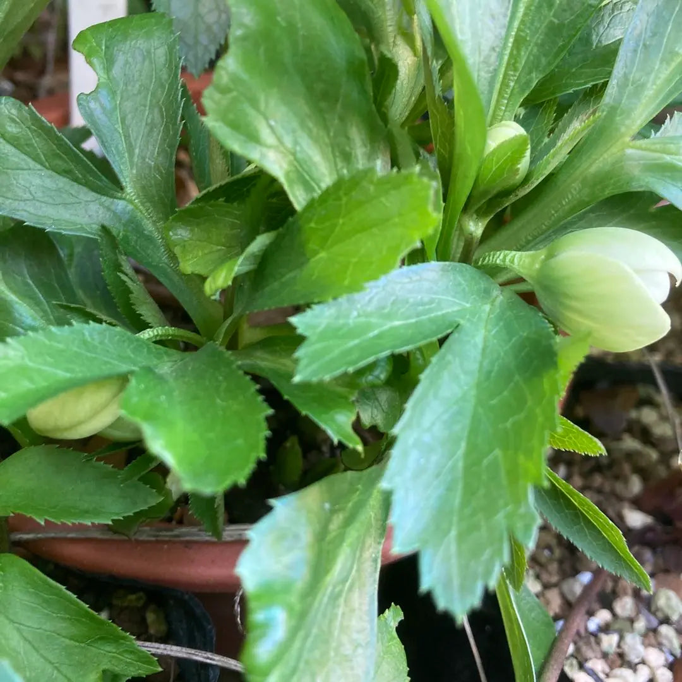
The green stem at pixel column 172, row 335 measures 0.5 centimeters across.
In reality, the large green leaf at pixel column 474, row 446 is 4.1 centimeters wide.
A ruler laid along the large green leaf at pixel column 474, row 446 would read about 8.6 centimeters.
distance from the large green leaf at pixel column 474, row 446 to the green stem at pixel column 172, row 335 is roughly 11.5 centimeters
